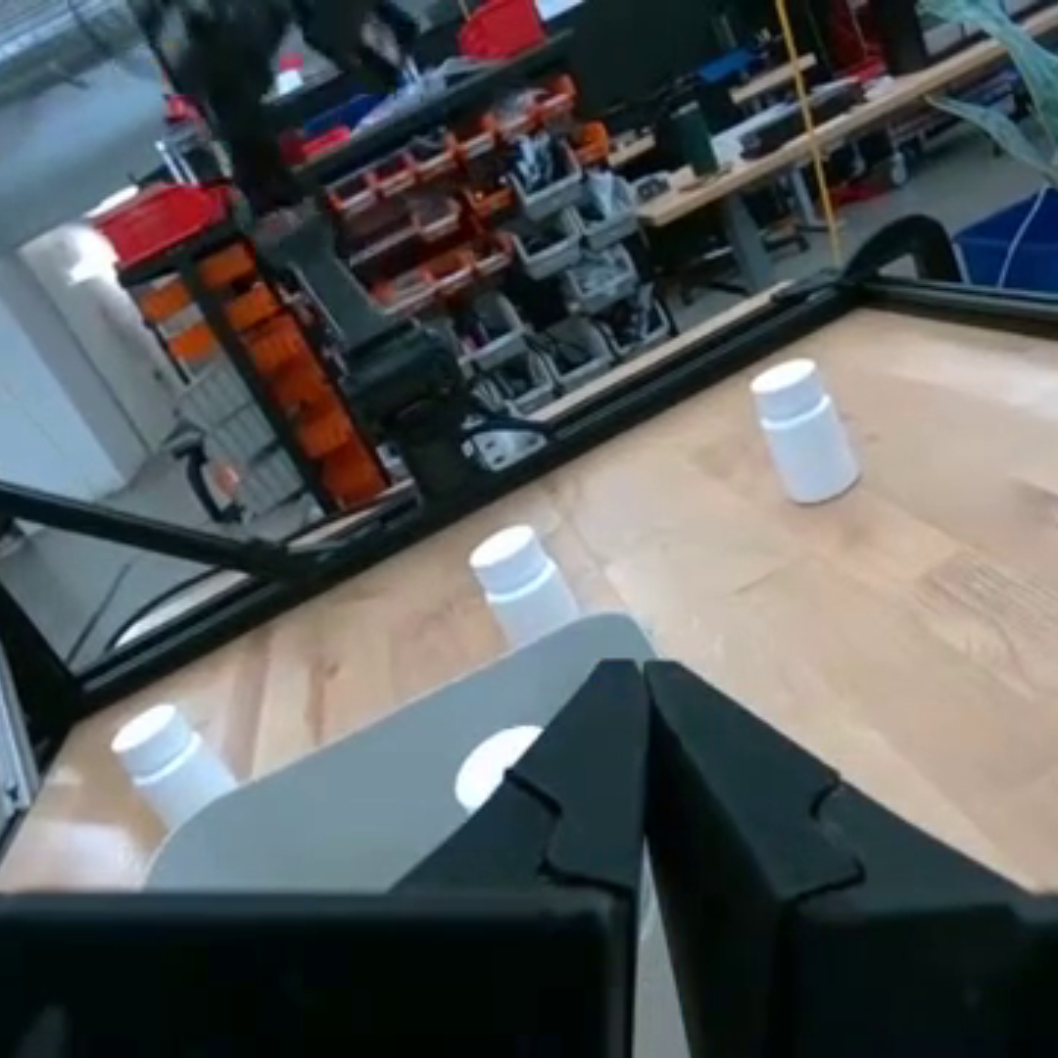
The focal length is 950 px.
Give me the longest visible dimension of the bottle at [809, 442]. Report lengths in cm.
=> 8 cm or so.
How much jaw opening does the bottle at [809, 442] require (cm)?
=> 4 cm wide.
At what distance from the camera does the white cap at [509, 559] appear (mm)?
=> Estimated at 467 mm.
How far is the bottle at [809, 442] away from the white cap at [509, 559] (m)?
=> Close to 0.18 m.
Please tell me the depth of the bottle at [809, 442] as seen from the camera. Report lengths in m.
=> It's 0.51 m away.
